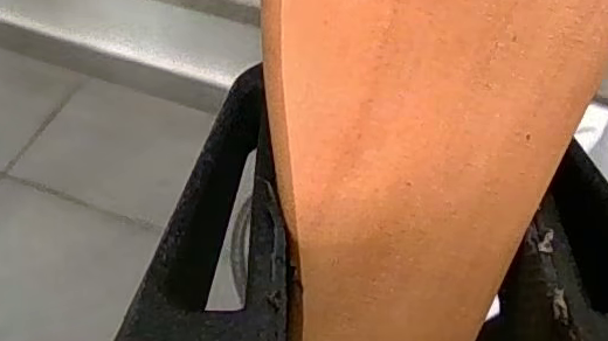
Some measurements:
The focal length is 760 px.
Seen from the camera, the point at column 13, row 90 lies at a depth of 1.3m.
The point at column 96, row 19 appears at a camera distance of 1.2m.
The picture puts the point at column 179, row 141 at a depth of 1.2m.
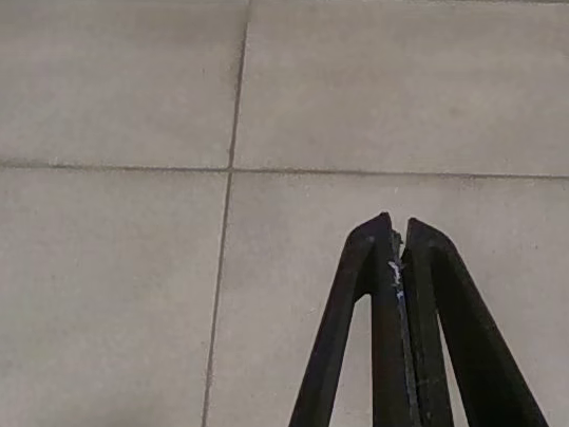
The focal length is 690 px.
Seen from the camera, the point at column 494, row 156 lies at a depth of 0.8m.
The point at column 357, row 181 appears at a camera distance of 0.8m.
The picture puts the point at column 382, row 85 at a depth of 0.8m.
